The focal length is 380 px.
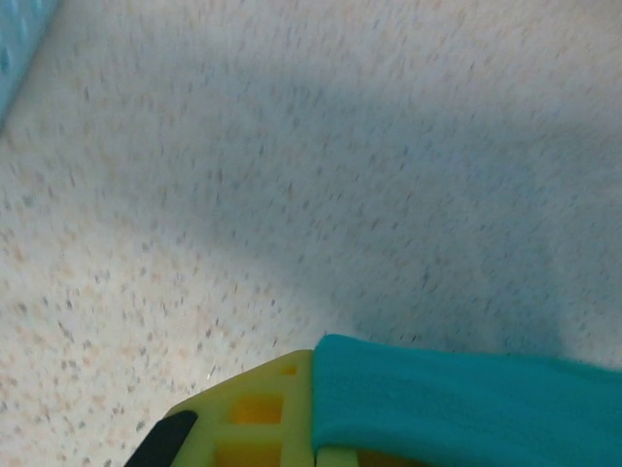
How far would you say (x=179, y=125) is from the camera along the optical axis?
0.20 m

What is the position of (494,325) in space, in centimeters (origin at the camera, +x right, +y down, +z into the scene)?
(12.6, 6.4, 25.9)

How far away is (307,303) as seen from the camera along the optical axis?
0.21 meters

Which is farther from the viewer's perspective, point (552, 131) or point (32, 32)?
point (552, 131)

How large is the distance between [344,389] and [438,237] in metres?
0.20

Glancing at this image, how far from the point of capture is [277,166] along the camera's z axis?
21.6cm

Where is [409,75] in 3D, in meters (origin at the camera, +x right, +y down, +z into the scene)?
(0.069, -0.110, 0.264)

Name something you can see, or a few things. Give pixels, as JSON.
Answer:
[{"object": "teal shirt", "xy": [466, 401]}]

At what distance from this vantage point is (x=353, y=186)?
233mm

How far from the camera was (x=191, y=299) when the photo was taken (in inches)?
7.39

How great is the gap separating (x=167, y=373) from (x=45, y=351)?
0.05m

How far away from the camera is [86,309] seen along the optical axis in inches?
6.69

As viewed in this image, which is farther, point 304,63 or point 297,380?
point 304,63

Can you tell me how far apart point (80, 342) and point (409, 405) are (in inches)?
6.23

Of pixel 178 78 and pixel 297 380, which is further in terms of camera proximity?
pixel 178 78

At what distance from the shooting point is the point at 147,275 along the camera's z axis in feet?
0.60

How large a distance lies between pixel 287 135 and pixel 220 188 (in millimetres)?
52

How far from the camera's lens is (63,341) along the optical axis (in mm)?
165
